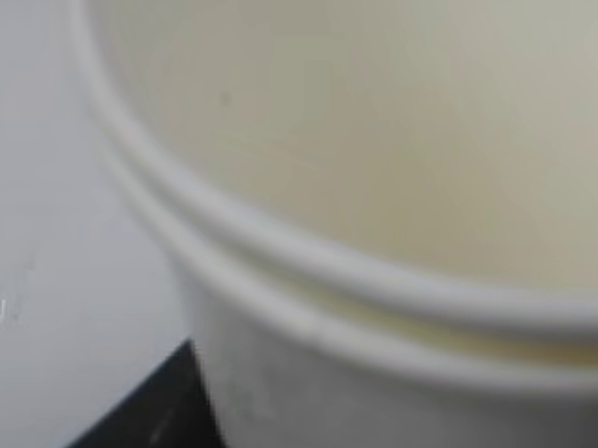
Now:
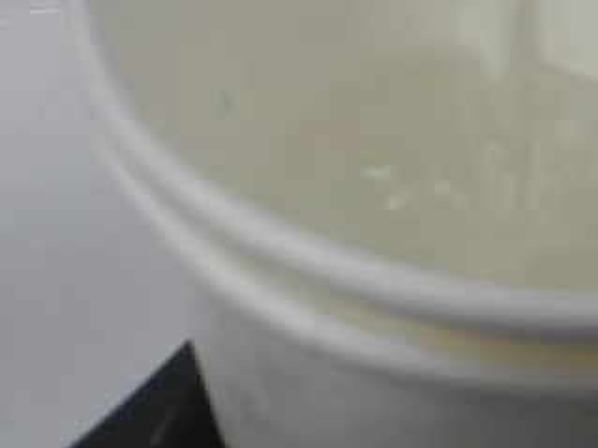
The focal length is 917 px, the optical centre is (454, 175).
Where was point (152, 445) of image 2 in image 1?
on the gripper
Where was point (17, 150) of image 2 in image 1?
out of view
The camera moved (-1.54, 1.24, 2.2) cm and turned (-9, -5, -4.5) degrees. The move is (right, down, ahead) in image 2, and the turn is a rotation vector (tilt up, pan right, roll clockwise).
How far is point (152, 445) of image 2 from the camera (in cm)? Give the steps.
Same point in image 1: it moves with the camera, so can't triangulate
Depth ≈ 8.4 cm
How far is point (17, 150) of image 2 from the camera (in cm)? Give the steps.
Same point in image 1: out of view, so can't triangulate
Depth ≈ 19.4 cm
